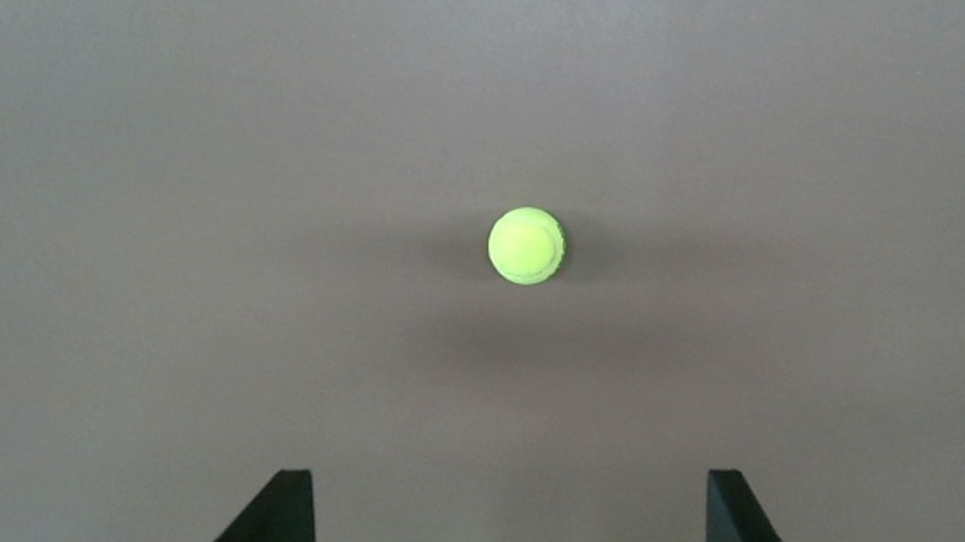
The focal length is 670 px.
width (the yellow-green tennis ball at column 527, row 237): 63 millimeters
